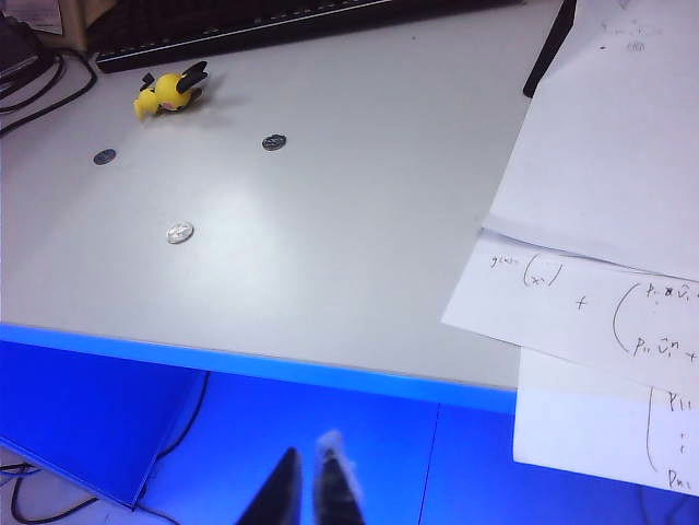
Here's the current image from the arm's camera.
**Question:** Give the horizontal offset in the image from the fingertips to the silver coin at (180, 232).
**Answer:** 0.115m to the left

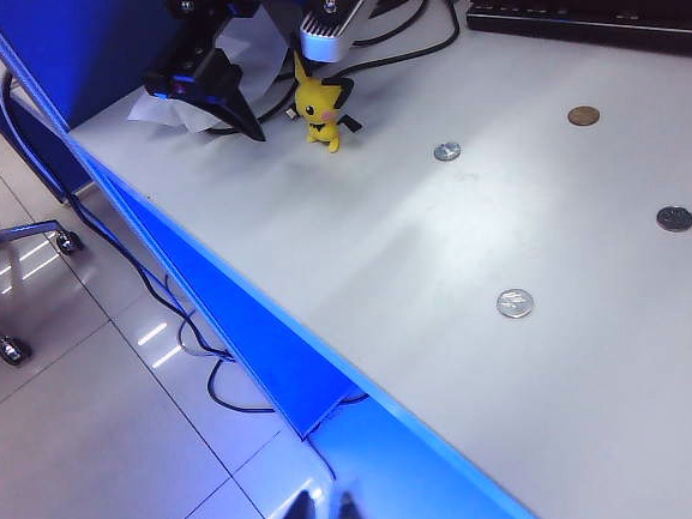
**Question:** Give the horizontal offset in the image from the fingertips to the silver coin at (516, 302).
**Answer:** 0.081m to the right

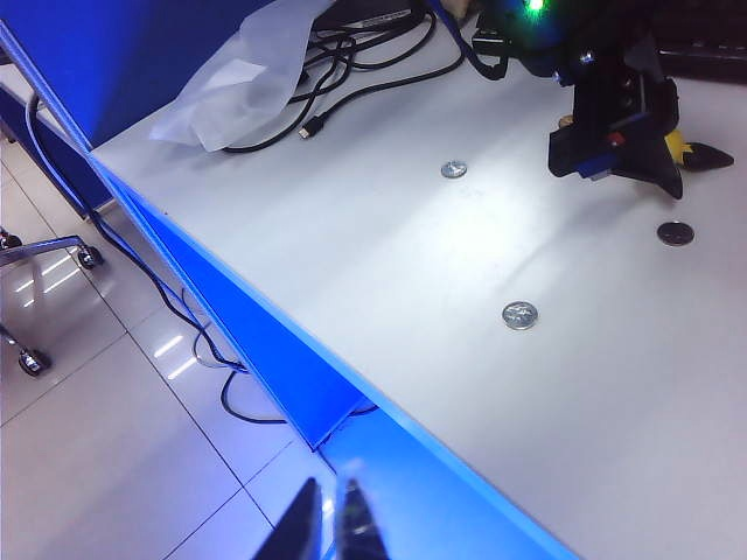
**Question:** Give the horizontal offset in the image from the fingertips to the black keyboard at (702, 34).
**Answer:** 0.229m to the right

